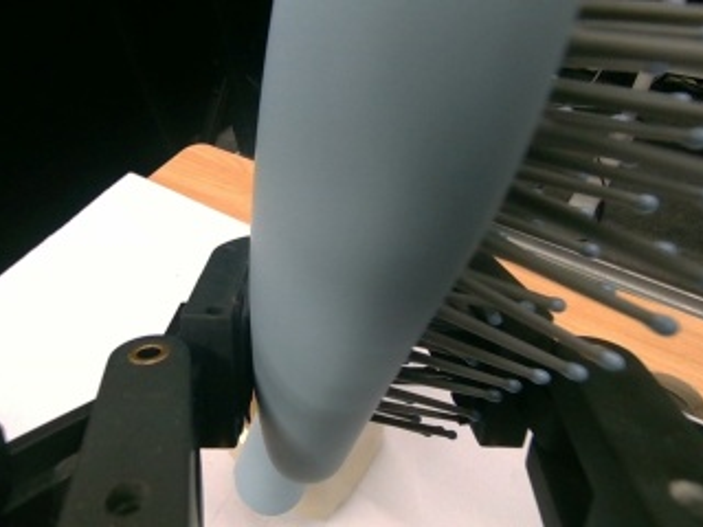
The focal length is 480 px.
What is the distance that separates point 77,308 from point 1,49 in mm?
757

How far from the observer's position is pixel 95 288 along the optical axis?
0.42 metres

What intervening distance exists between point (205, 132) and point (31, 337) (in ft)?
3.81

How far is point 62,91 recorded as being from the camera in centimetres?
98.9

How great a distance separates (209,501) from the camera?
0.978ft

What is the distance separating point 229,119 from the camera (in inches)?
59.53

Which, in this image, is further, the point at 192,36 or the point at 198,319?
the point at 192,36

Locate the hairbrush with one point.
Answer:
(381, 220)

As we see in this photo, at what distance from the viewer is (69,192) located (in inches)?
43.36

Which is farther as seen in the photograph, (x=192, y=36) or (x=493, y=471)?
(x=192, y=36)

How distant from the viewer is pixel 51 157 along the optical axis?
1.02 m

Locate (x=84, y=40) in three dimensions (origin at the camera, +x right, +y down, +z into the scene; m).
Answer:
(-0.585, -0.490, 0.992)

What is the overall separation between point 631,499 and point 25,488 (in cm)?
7.2

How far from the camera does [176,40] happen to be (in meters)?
1.23

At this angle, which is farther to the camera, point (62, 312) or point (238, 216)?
point (238, 216)

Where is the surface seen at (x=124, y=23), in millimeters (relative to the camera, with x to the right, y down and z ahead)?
(-531, -564, 1066)

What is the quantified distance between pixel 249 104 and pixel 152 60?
1.206 feet

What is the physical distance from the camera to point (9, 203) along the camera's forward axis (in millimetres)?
968
